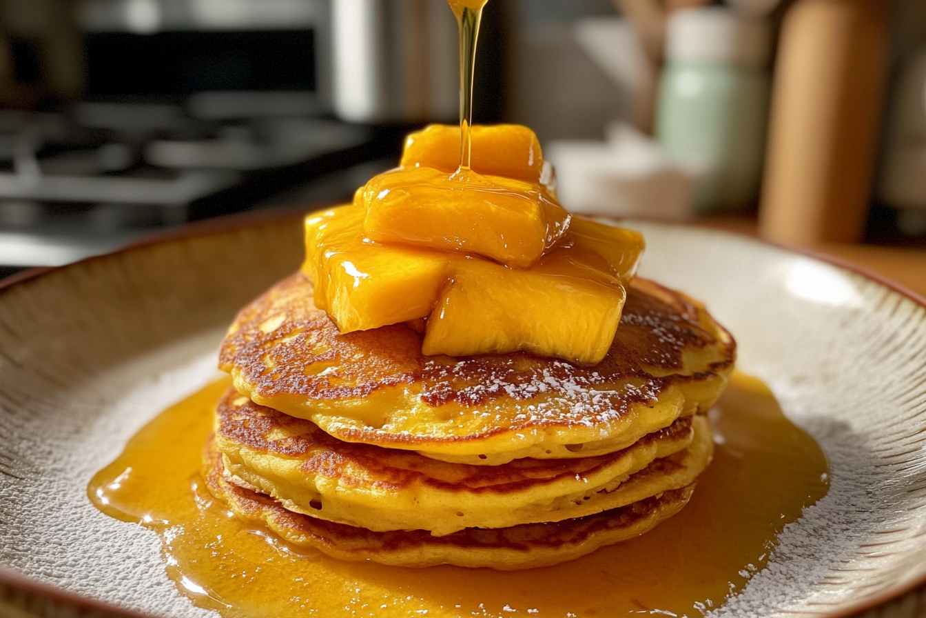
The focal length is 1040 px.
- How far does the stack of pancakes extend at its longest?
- I'd put the stack of pancakes at 10.5 cm.
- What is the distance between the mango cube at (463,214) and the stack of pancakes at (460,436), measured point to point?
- 4.6 cm
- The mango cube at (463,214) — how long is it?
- around 4.2 cm
